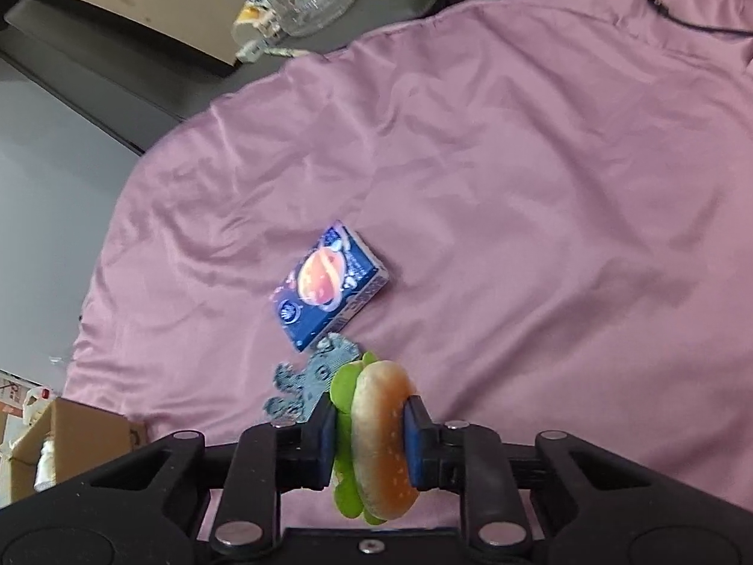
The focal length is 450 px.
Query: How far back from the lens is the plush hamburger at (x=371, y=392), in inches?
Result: Its depth is about 4.9 in.
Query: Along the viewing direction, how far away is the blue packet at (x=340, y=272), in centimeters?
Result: The camera is 26.5 cm from the blue packet at (x=340, y=272).
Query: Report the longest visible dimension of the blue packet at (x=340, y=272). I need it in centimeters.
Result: Around 7.4 cm, longest side.
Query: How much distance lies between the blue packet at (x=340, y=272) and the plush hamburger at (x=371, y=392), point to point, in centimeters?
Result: It comes to 14.9 cm.
